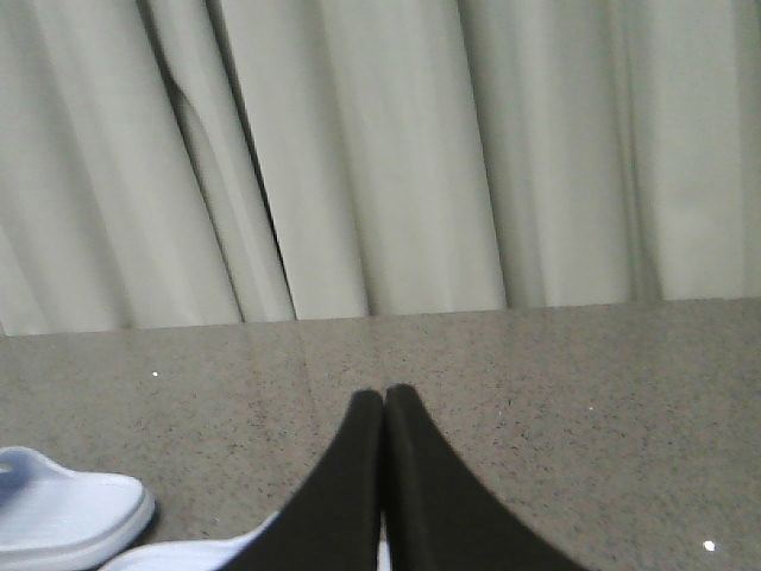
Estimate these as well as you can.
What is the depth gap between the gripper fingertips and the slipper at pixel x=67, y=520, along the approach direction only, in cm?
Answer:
That'd be 25 centimetres.
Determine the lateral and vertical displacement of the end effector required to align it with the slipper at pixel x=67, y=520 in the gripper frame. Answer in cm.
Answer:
You'd move 23 centimetres to the left and 26 centimetres down.
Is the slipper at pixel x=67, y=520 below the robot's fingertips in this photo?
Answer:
Yes.
